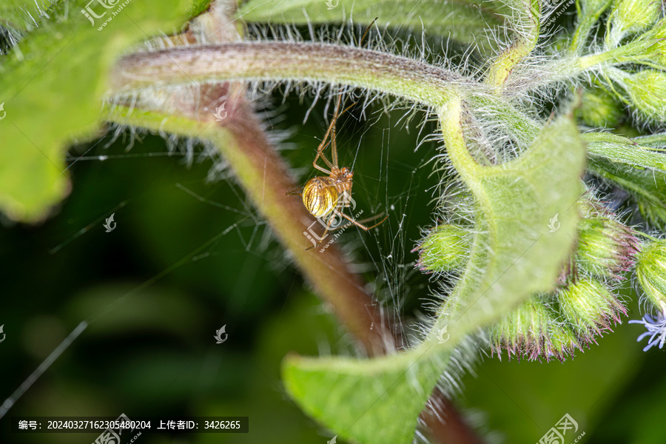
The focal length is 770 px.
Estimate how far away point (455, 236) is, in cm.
5.3
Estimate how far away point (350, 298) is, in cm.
6.5
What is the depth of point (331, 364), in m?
0.04
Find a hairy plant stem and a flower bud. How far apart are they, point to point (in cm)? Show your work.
Hairy plant stem: pixel (314, 68), depth ~ 5.3 cm
Flower bud: pixel (533, 333), depth ~ 5.1 cm
Gap across the image ~ 2.3 cm
Depth gap = 5.3 - 5.1 = 0.2 cm
Straight-line distance = sqrt(gap across the image**2 + depth gap**2) = sqrt(2.3**2 + 0.2**2) = 2.3 cm
